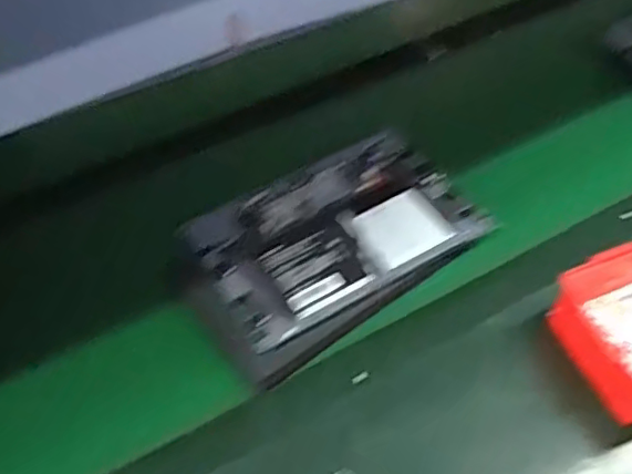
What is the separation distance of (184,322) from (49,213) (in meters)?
0.365

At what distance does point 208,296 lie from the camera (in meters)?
0.600

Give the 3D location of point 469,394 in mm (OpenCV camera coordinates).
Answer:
(129, 133, 550)

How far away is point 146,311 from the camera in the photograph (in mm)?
615

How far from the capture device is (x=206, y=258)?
0.625m

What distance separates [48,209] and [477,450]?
24.13 inches

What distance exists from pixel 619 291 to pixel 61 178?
65.8cm

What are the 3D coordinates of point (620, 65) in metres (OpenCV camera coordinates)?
(0.362, -0.202, 0.790)

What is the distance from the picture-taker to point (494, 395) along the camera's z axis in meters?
0.548

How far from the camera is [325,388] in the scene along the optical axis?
0.559 meters

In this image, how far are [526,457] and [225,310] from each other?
0.279 m

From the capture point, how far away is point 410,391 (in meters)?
0.554

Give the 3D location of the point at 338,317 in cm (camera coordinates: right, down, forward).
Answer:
(2.0, 7.2, 58.8)

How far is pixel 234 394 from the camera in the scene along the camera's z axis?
0.555 m

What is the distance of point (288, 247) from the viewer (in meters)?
0.632

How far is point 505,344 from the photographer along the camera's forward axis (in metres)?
0.571
